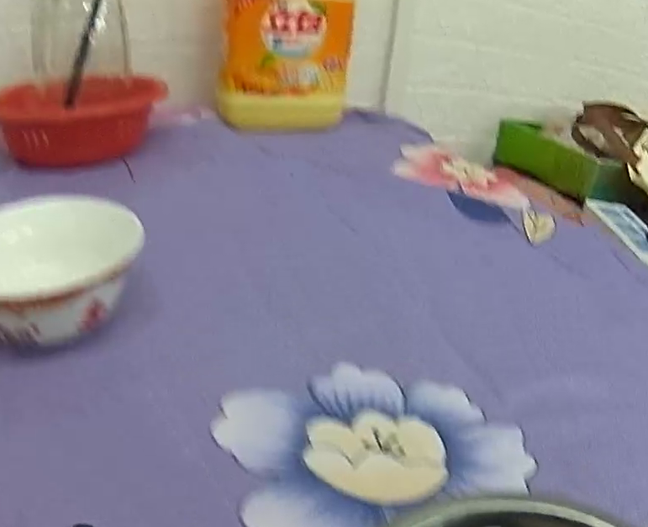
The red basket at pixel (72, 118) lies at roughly 0.499 m from the camera.
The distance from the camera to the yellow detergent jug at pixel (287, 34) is 0.642 m.
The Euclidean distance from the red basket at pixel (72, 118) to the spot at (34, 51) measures 0.087 m.
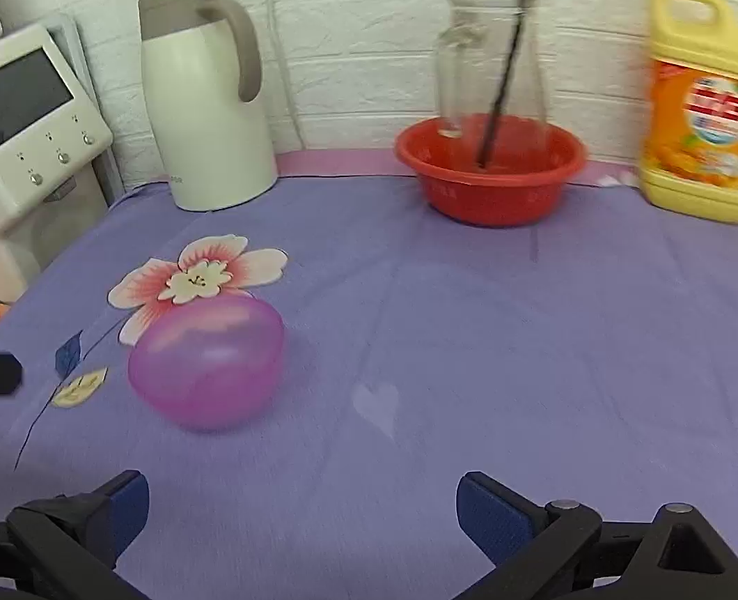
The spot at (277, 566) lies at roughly 0.229 m from the camera.
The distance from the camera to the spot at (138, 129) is 0.667 m.
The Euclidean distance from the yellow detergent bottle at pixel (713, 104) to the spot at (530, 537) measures 0.481 m.
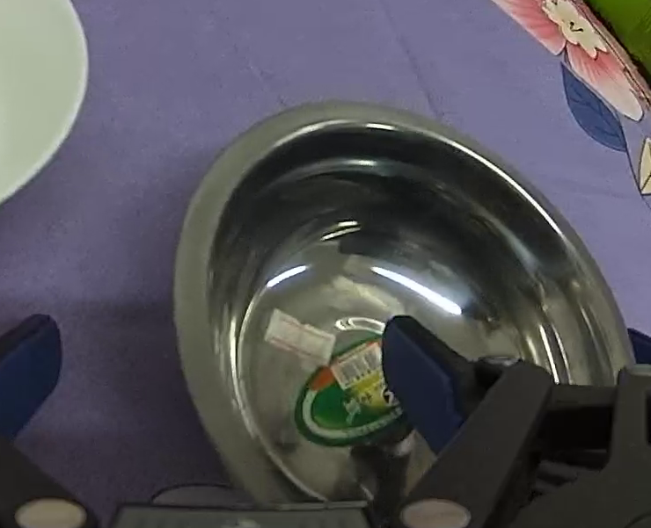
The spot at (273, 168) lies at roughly 0.164 m from the camera.
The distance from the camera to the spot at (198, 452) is 0.163 m.
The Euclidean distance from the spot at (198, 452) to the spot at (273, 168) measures 0.076 m.
